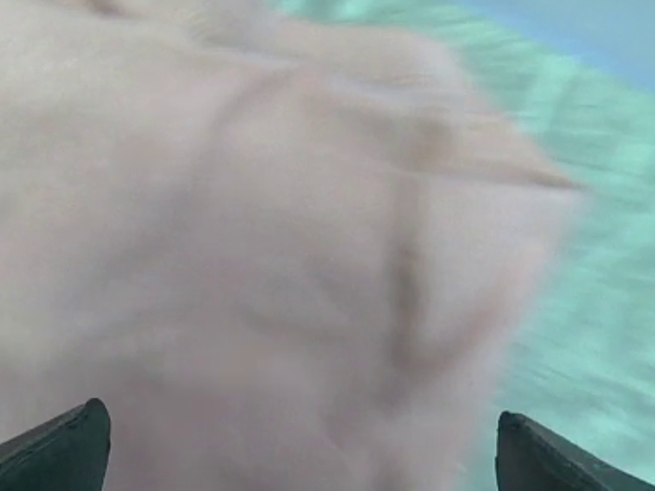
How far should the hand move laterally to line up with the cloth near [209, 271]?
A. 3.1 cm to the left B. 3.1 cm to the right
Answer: A
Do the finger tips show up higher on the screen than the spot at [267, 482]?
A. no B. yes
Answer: B
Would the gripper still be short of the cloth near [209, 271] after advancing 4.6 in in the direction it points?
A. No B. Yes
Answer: A
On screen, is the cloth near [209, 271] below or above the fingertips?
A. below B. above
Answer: B
